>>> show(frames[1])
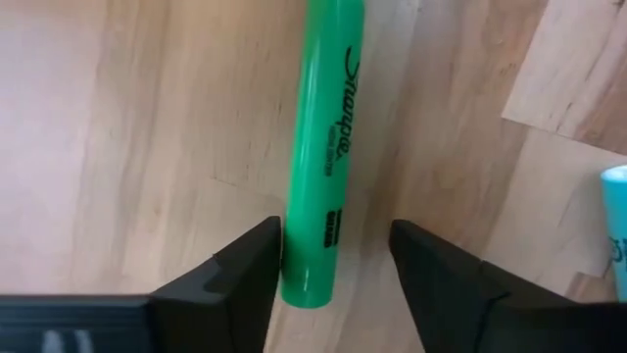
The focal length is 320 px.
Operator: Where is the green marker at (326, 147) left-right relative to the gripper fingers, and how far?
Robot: Left 0.3 inches
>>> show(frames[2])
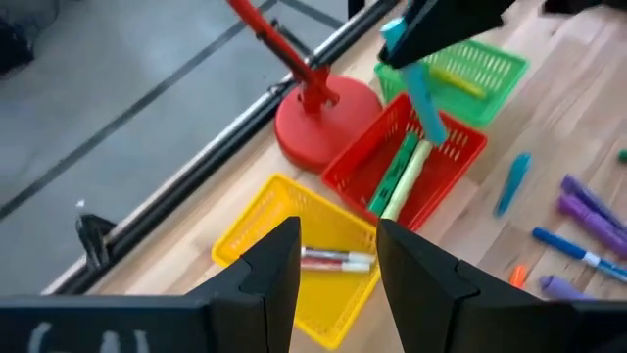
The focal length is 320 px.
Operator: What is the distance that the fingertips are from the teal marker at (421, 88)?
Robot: 7.9 inches
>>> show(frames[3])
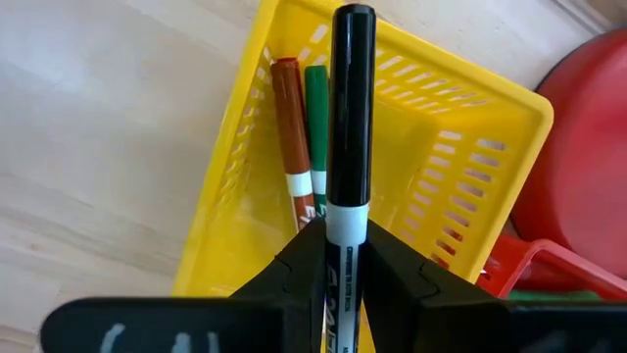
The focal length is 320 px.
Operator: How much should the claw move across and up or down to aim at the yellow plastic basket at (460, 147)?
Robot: Right 2.3 inches / up 0.7 inches
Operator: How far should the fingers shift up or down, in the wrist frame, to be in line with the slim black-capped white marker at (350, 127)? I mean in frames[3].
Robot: Up 1.6 inches
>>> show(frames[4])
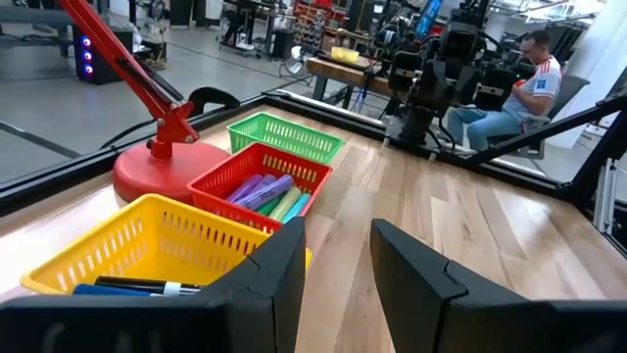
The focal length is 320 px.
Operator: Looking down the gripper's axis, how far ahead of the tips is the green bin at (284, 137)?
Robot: 17.0 inches
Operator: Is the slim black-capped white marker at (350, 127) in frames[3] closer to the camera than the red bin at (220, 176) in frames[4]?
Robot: Yes
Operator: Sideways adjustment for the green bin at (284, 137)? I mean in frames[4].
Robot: Left 2.5 inches
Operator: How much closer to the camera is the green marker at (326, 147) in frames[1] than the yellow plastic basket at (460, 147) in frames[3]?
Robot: 2.6 inches
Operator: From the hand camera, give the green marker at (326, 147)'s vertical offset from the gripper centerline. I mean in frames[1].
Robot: Up 1.3 inches
